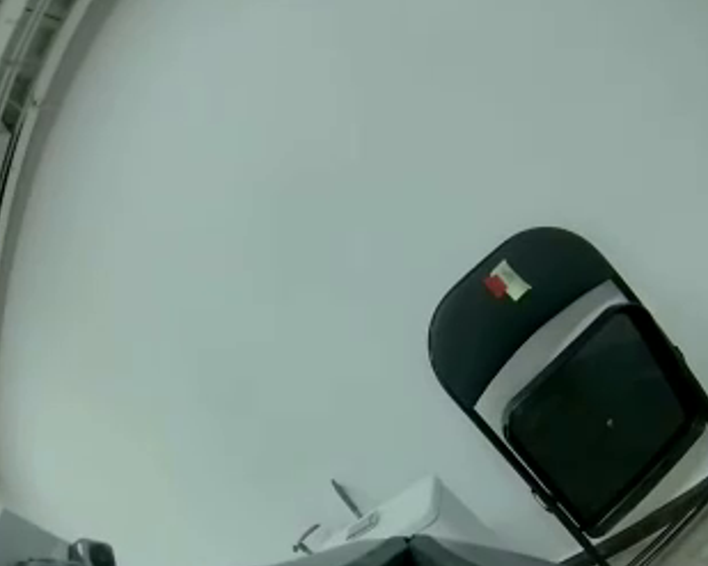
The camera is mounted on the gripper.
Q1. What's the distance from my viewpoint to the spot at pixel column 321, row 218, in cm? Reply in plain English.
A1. The distance between the lens and the spot at pixel column 321, row 218 is 88.9 centimeters.

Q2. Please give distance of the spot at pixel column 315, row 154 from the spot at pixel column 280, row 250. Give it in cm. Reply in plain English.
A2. Between the spot at pixel column 315, row 154 and the spot at pixel column 280, row 250, the distance is 25.7 centimeters.

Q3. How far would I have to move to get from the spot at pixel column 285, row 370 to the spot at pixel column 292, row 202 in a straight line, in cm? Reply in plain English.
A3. Between the spot at pixel column 285, row 370 and the spot at pixel column 292, row 202, the distance is 45.2 centimeters.

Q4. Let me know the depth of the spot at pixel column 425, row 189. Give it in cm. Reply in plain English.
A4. In this image, the depth of the spot at pixel column 425, row 189 is roughly 80.1 centimeters.

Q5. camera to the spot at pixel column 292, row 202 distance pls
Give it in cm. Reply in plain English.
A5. Along the camera's viewing axis, the spot at pixel column 292, row 202 is 91.2 centimeters out.

